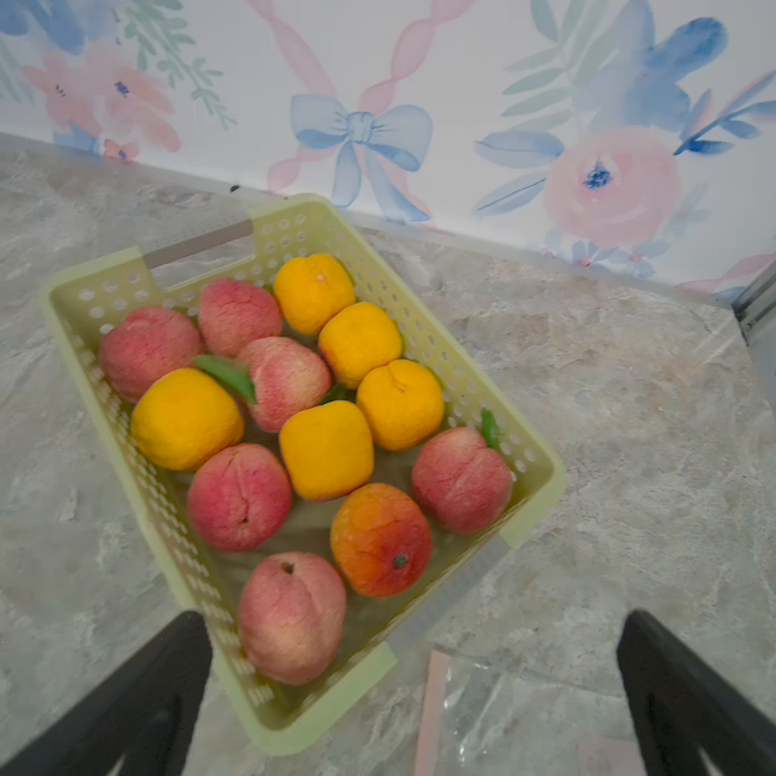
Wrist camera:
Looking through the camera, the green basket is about 0.29 meters away.
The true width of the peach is 0.06 meters.
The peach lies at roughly 0.23 meters from the camera.
